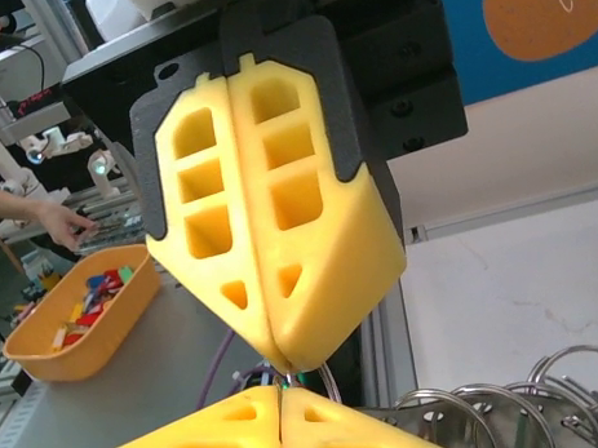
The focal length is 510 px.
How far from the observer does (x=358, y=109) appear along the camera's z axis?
0.108 metres

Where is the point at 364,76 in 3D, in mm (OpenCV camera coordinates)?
(18, -41, 142)

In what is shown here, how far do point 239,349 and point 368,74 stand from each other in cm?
53.7

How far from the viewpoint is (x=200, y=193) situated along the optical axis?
0.111 m

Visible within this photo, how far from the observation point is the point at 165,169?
0.110 metres

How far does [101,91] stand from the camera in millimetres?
135

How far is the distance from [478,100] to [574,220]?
0.646 ft

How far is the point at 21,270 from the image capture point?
3.163 m

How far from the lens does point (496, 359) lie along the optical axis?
19.57 inches

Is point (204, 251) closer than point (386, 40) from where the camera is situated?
Yes

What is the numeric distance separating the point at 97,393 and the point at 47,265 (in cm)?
240.0

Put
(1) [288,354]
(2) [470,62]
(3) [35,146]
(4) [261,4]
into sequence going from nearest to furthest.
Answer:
(1) [288,354] → (4) [261,4] → (2) [470,62] → (3) [35,146]

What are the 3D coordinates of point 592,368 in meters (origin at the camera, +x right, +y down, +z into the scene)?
(0.260, 0.129, 0.457)

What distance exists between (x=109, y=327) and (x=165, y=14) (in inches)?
25.03

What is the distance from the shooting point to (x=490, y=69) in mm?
668

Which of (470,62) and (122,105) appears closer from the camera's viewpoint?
(122,105)

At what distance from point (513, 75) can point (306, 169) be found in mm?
661

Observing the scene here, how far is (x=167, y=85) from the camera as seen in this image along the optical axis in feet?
0.386

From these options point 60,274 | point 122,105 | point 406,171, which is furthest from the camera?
point 60,274

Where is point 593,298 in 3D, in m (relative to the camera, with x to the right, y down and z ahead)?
(0.296, 0.076, 0.520)

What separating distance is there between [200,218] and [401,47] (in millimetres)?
73

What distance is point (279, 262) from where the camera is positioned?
0.314 feet

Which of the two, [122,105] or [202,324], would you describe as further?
[202,324]
